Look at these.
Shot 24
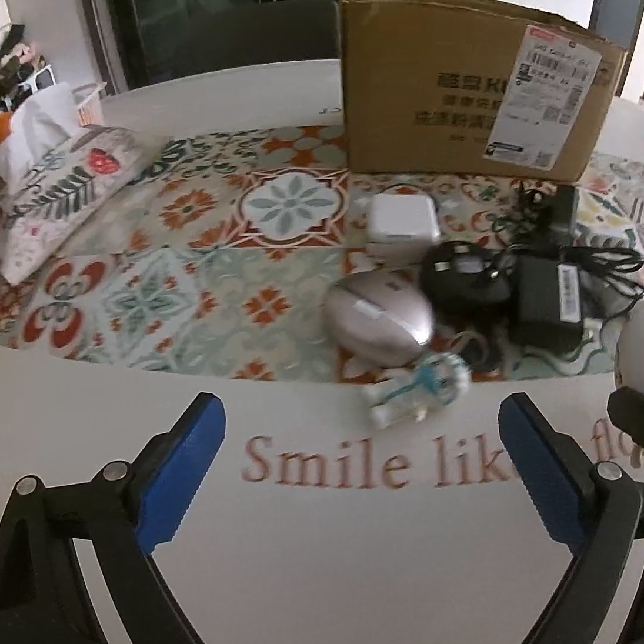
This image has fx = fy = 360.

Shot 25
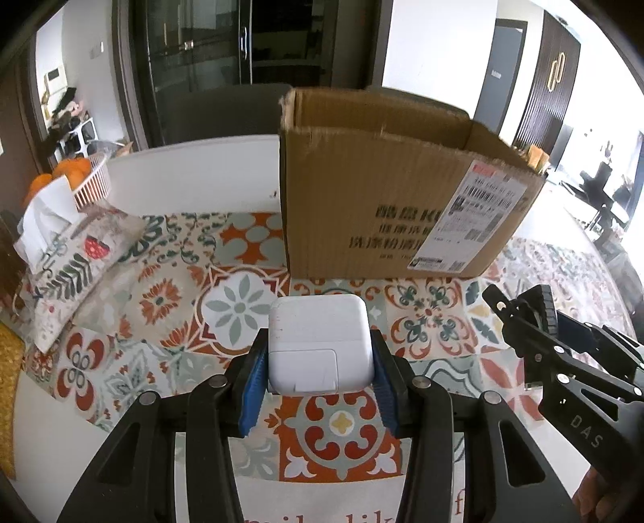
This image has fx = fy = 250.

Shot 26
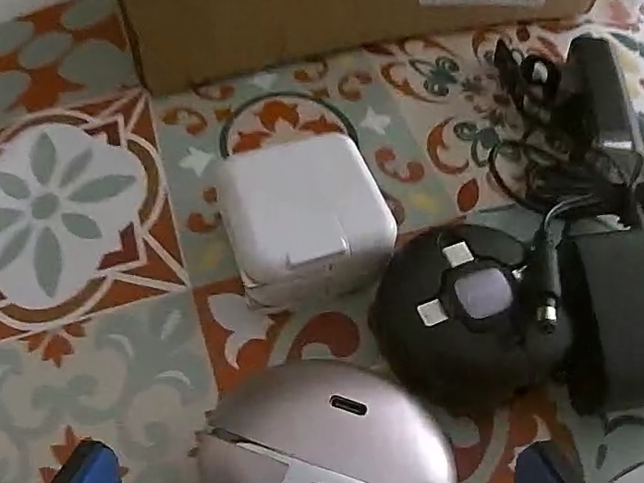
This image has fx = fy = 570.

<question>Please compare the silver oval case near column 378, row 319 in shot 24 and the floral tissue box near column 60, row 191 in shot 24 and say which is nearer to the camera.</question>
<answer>Closer: the silver oval case</answer>
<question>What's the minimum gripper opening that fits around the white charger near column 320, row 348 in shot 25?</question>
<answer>42 millimeters wide.</answer>
